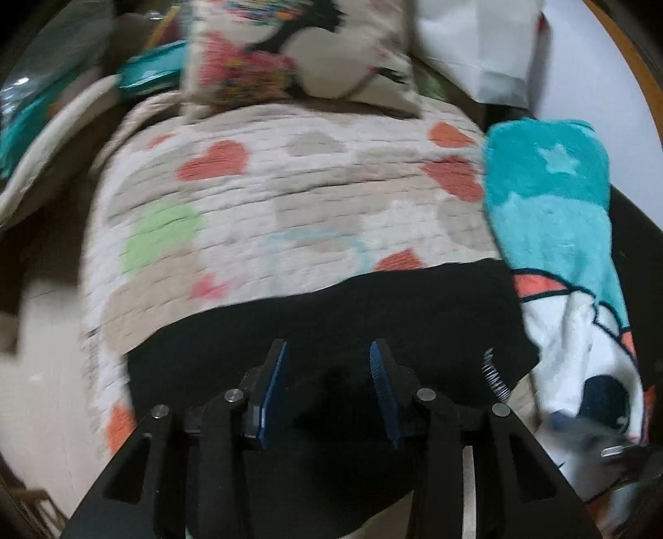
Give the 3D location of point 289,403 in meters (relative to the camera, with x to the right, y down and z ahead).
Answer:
(-0.029, 0.088, 0.164)

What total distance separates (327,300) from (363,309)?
0.029m

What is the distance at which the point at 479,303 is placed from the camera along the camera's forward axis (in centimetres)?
20.8

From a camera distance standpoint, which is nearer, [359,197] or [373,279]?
[373,279]

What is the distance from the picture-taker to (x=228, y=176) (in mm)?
255

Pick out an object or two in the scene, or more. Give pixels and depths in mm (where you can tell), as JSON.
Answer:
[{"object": "flower-print cushion", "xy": [298, 54]}, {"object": "heart-patterned quilt", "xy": [290, 199], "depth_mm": 258}, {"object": "white pillow", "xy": [480, 37]}, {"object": "black pants", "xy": [339, 315], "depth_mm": 197}]

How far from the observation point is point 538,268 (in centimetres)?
21.3

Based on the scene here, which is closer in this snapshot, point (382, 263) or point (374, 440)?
point (374, 440)

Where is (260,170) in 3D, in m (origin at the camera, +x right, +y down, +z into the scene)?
(-0.080, -0.123, 0.264)

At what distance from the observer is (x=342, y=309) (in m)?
0.199

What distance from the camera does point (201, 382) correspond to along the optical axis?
0.158 metres

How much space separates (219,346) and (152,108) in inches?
16.30

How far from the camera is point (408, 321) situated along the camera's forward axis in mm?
199

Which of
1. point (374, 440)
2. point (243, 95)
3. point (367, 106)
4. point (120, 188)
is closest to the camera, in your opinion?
point (374, 440)

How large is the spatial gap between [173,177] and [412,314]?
0.302 m

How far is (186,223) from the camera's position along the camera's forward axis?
22.7cm

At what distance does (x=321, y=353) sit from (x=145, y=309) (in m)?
0.164

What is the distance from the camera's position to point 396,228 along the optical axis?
0.263m
